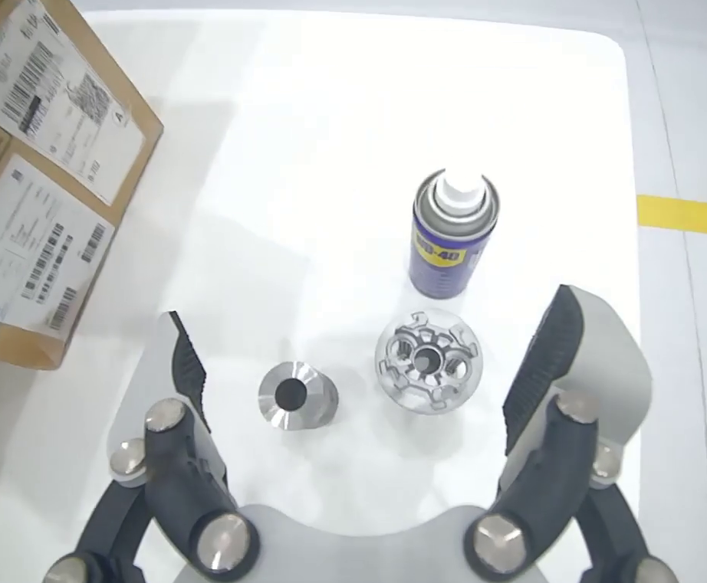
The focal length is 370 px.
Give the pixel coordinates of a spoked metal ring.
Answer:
[428,365]

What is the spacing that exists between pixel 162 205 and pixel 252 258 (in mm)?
102

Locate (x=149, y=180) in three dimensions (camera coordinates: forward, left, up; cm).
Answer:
(33.7, 18.5, 9.8)

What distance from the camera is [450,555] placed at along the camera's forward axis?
0.061 m

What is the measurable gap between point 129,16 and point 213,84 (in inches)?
7.29

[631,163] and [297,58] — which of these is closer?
[631,163]

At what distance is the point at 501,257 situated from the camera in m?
0.270

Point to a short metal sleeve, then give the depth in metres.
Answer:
[294, 394], 0.213 metres

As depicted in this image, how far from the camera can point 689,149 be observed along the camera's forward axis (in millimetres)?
961

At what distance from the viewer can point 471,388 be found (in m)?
0.195

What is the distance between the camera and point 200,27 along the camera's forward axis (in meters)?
0.393

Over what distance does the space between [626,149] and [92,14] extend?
0.611m

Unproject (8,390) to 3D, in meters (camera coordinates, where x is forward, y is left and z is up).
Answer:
(0.296, 0.269, -0.078)

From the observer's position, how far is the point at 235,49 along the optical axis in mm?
372

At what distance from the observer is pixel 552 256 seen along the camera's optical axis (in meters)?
0.264

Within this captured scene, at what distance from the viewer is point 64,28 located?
240 mm

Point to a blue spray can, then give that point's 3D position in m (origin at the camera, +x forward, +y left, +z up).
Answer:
[454,238], at (0.183, -0.050, 0.025)

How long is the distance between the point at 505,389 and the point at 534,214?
134 mm

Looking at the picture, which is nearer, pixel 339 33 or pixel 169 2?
pixel 339 33

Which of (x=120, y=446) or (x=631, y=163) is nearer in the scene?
(x=120, y=446)
